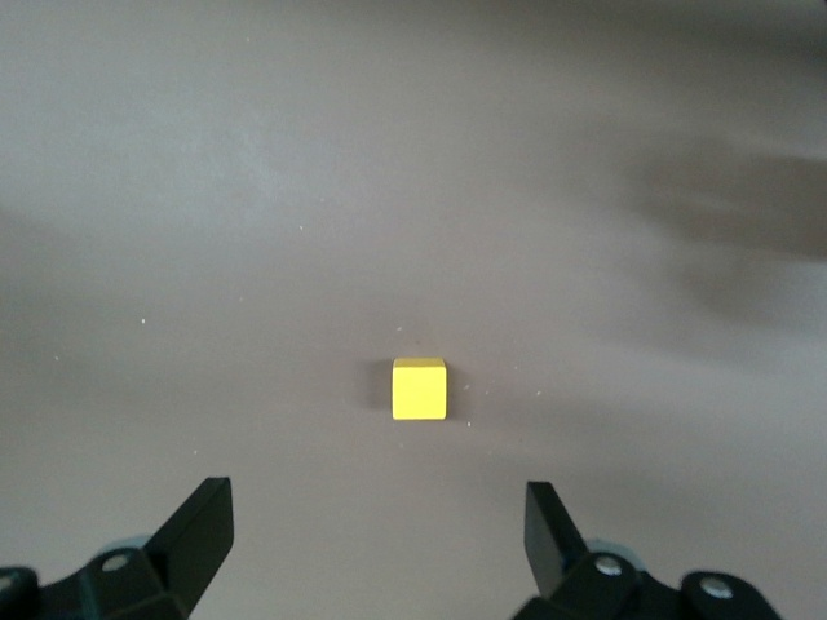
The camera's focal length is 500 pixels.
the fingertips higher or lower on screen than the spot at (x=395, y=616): Higher
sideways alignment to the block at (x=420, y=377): Right by 17 millimetres
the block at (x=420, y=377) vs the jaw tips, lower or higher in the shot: Higher
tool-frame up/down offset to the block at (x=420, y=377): Down by 35 millimetres
